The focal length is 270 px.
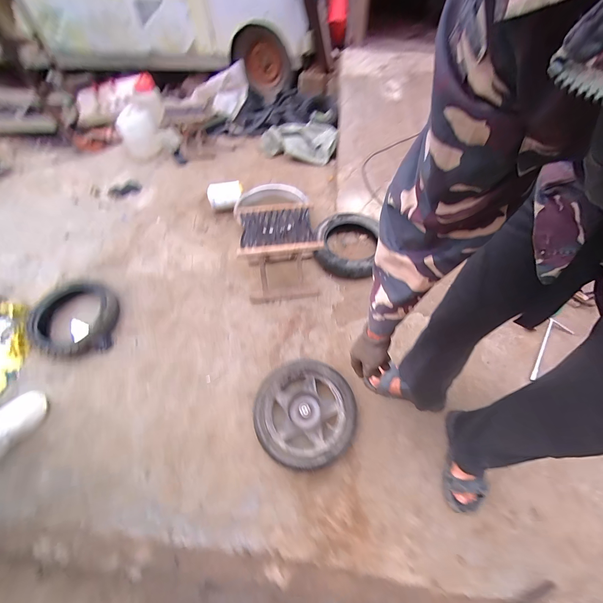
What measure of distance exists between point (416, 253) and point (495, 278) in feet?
0.791

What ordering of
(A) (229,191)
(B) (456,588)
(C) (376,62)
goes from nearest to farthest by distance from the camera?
(B) (456,588), (A) (229,191), (C) (376,62)

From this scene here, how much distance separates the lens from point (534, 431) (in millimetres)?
522

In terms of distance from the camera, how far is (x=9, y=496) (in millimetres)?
840

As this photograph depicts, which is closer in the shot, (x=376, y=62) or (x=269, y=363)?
(x=269, y=363)

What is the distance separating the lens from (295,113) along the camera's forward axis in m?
2.064

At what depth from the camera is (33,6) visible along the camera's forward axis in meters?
1.631

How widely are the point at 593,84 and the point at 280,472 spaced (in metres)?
1.020

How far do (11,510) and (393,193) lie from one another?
1365mm

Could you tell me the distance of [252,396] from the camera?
3.245 ft

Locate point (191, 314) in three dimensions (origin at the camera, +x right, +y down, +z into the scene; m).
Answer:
(-0.464, 0.054, 1.141)

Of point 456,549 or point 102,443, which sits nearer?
point 456,549

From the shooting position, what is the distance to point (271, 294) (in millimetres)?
1165

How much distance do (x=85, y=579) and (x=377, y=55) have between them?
313.0 cm

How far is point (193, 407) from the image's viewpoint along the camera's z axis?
3.228ft

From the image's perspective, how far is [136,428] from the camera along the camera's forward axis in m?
0.934

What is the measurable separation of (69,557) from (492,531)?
1.241 metres

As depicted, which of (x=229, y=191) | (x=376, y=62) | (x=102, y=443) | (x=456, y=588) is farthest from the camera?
(x=376, y=62)

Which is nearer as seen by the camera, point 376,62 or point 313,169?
point 313,169

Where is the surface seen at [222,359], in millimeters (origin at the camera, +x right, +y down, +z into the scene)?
(-314, 232, 1078)

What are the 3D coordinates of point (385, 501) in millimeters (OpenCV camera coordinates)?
(260, 620, 838)

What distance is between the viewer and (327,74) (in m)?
2.102

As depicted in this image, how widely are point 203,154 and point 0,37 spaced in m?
1.303
